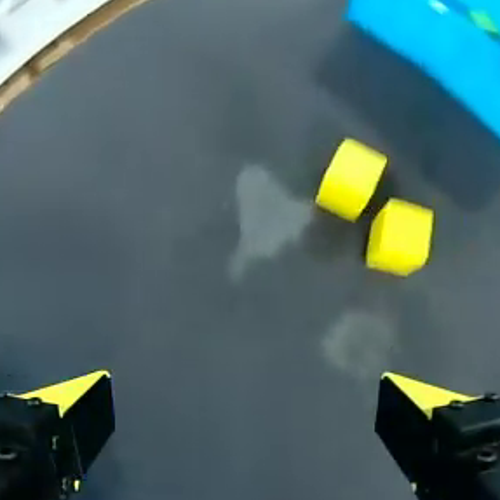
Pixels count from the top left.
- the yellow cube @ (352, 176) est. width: 3.0 cm
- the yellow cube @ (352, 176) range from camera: 20.9 cm
